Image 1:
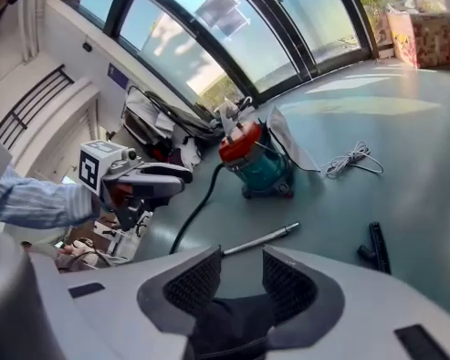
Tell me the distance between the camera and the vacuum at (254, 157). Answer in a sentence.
The distance from the camera to the vacuum at (254, 157) is 64.3 centimetres.

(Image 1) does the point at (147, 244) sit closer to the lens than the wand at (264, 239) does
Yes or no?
no

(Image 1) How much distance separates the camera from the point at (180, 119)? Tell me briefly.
The point at (180, 119) is at a depth of 172.6 centimetres.

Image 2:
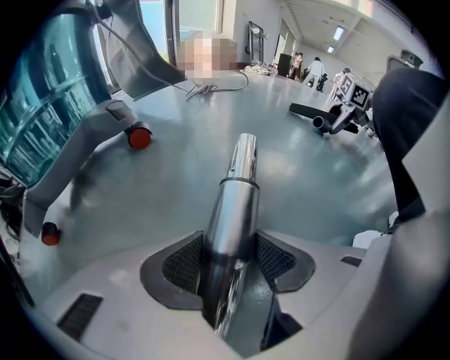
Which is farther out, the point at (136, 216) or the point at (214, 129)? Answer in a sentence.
Looking at the point at (136, 216) and the point at (214, 129), the one further back is the point at (214, 129).

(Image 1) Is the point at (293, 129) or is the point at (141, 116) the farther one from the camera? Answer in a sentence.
Comparing how far the point at (293, 129) and the point at (141, 116) are from the camera, the farther is the point at (141, 116).

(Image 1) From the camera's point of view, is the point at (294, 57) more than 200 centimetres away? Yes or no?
no

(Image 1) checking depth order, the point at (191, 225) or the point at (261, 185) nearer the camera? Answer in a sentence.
Between the point at (191, 225) and the point at (261, 185), the one more in the foreground is the point at (261, 185).

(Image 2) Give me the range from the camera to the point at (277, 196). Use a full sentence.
The distance between the camera and the point at (277, 196) comes out to 13.7 centimetres.

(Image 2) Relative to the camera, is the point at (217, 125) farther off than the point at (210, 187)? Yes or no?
yes

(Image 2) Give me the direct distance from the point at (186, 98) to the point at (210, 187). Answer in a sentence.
Going straight from the point at (186, 98) to the point at (210, 187) covers 38.1 centimetres.

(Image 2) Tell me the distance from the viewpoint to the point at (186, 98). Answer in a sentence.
The image puts the point at (186, 98) at a depth of 32.3 centimetres.

